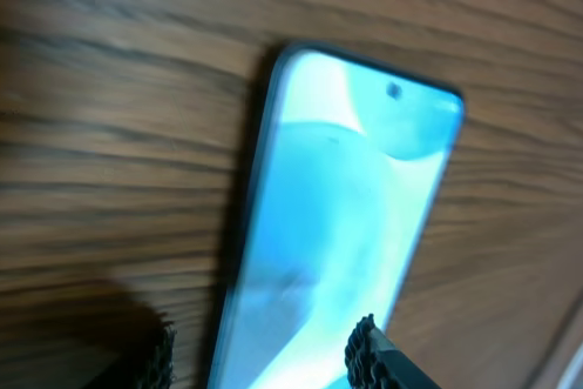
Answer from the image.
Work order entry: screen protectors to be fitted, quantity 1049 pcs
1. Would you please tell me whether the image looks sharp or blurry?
It looks rather blurry.
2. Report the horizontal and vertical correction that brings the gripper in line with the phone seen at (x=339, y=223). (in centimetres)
2.6cm to the right and 2.5cm up.
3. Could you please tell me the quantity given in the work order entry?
1049 pcs
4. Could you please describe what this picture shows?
A smartphone with its screen lit up in pale blue and white lies on a brown wood-grain surface, with dark ridged gripper tips visible at the bottom edge.
